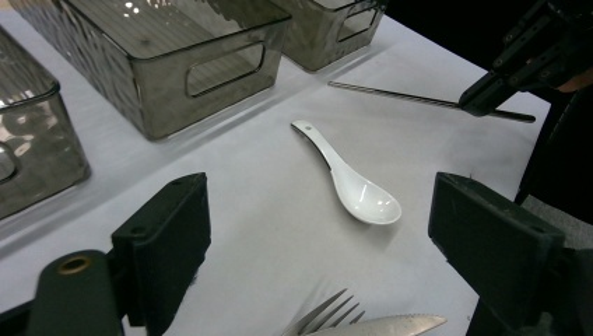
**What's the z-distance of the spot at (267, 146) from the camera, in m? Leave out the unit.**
0.27

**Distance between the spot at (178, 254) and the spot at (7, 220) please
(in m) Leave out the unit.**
0.18

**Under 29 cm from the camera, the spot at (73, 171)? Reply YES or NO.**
YES

